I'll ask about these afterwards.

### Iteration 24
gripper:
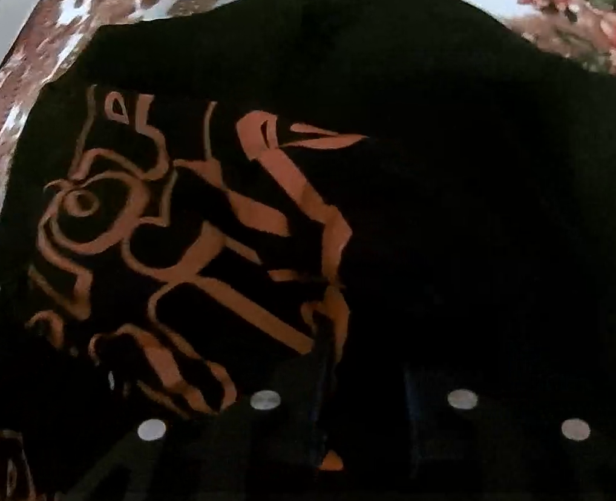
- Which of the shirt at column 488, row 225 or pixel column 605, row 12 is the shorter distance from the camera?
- the shirt at column 488, row 225
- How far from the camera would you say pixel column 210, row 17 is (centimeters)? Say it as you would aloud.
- twenty-three centimetres

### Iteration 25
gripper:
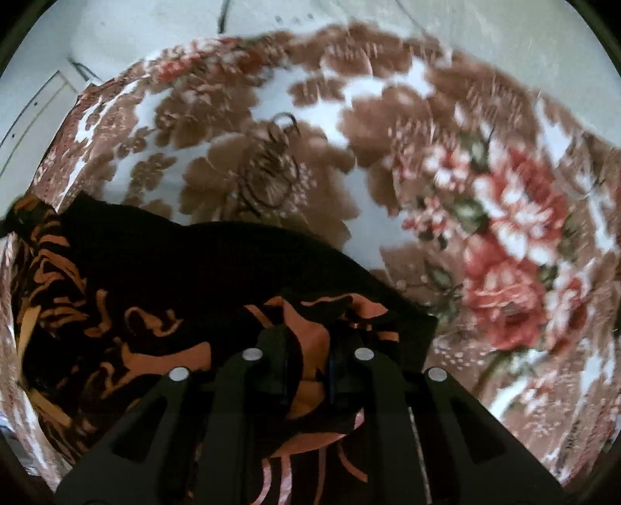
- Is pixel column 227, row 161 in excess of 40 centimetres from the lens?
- no
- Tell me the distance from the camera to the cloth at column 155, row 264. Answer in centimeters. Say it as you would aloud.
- seventeen centimetres
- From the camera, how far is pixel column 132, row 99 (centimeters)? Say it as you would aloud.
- thirty-three centimetres
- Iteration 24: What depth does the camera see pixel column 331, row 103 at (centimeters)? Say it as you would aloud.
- twenty centimetres
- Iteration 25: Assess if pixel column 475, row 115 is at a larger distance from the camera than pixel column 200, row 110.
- no

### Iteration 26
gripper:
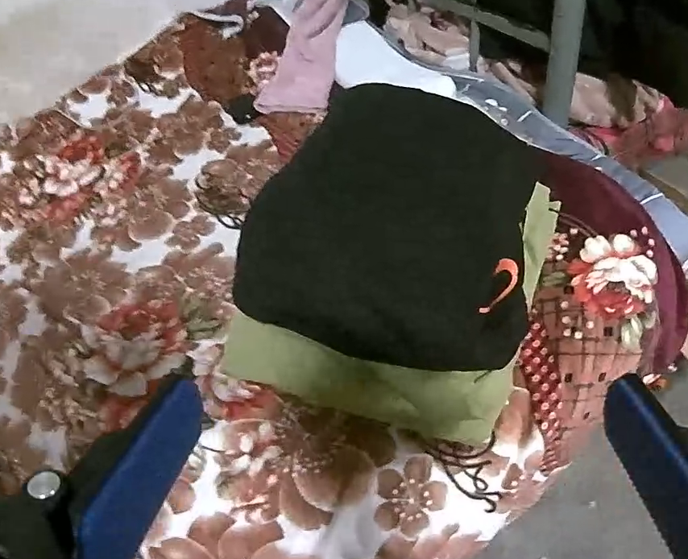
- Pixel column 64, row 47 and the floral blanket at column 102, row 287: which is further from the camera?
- pixel column 64, row 47
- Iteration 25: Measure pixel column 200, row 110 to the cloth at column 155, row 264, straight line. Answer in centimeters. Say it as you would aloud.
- twenty-eight centimetres
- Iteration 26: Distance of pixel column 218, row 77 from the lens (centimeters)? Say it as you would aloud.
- one hundred ten centimetres
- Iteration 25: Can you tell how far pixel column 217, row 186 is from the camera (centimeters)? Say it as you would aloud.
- twenty-six centimetres
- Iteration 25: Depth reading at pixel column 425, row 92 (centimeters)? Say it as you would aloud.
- twenty-five centimetres
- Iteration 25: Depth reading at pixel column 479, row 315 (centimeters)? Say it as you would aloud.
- nineteen centimetres
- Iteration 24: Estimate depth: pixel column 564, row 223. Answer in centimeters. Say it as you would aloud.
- fifteen centimetres
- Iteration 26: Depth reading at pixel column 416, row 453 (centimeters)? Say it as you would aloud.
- fifty-three centimetres
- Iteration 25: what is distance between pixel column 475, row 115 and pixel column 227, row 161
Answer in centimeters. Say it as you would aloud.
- thirty-five centimetres
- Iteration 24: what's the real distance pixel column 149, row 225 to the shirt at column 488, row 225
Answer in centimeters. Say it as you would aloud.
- seventeen centimetres
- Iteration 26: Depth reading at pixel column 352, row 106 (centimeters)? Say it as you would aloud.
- fifty-six centimetres
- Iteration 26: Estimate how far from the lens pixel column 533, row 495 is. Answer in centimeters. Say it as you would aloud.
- sixty-one centimetres
